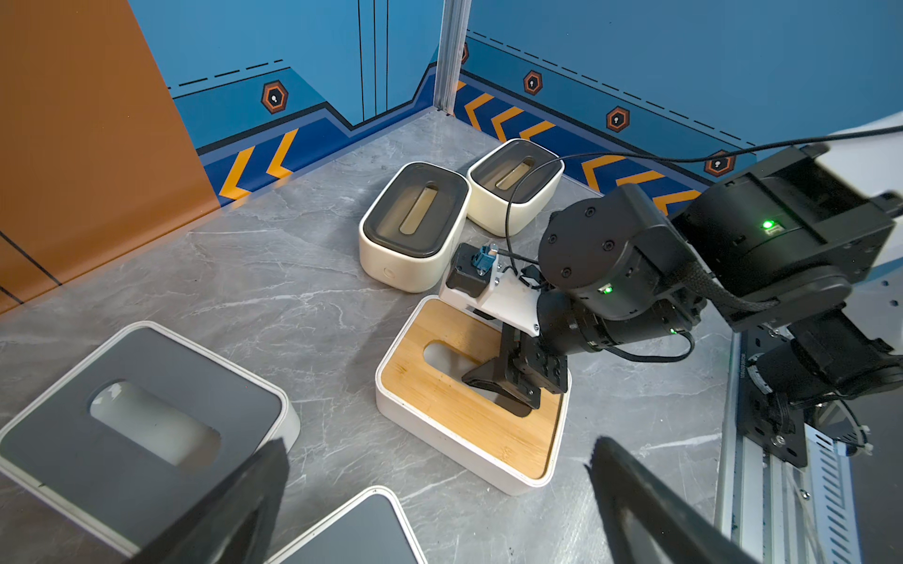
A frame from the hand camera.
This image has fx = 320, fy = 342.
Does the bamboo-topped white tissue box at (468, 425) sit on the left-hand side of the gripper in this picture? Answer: No.
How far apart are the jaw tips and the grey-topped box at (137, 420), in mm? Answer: 299
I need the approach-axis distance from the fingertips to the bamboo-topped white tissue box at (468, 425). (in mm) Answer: 137
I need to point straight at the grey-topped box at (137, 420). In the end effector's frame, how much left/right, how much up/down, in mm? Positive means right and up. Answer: [-246, -124]
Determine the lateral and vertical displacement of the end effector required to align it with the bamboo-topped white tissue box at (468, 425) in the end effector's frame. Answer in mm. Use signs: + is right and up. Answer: [25, -155]
